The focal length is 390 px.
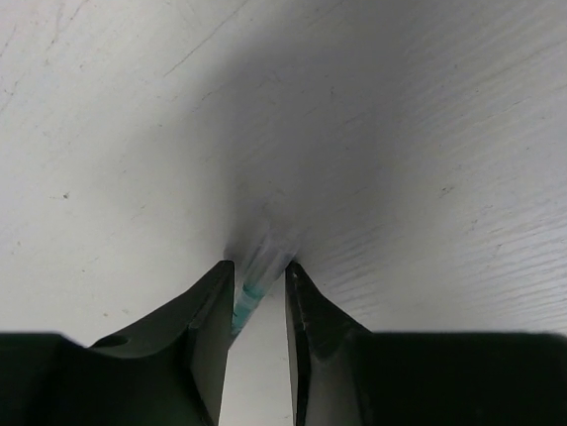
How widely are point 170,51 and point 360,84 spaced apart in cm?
4.7

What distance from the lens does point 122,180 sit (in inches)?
4.95

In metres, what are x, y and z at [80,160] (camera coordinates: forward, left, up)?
(0.122, 0.065, 0.017)

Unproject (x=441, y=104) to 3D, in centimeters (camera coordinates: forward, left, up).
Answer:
(9.7, -3.9, 2.6)

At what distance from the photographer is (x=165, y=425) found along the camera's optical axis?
0.064 meters

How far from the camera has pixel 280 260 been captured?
14.3 cm

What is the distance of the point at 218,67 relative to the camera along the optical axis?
0.096m

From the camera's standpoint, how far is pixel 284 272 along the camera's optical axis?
0.149 metres

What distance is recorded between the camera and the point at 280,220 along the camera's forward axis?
0.428ft

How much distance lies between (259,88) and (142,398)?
2.93 inches

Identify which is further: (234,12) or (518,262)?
(518,262)

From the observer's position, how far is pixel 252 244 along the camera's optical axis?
0.140 metres

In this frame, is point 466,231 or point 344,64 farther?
point 466,231

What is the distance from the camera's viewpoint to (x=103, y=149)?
118mm

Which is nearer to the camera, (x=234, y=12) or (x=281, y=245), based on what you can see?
(x=234, y=12)

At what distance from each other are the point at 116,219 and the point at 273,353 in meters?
0.108

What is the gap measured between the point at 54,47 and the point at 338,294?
4.92 inches

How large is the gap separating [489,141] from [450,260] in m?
0.048

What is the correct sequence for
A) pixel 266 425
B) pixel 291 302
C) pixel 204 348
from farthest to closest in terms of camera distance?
pixel 266 425
pixel 291 302
pixel 204 348

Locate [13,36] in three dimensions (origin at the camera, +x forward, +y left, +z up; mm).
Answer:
(96, 68, 44)

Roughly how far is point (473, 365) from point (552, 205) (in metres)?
0.104

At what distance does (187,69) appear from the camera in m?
0.097

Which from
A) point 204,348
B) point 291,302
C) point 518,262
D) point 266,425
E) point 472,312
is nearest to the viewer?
point 204,348
